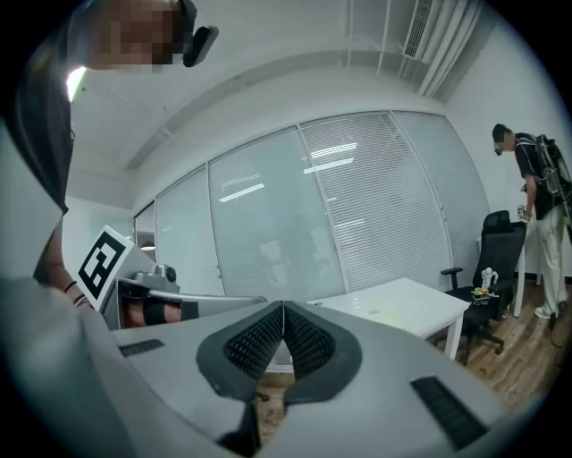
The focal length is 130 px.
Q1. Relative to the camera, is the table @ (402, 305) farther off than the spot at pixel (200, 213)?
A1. no

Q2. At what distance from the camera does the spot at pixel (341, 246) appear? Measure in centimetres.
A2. 97.2 cm

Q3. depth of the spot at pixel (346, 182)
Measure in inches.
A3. 39.8 in

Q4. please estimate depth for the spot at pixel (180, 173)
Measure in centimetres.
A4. 137.0 cm

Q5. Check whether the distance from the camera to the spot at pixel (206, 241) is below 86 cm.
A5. no

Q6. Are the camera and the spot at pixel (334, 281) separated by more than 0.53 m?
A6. yes

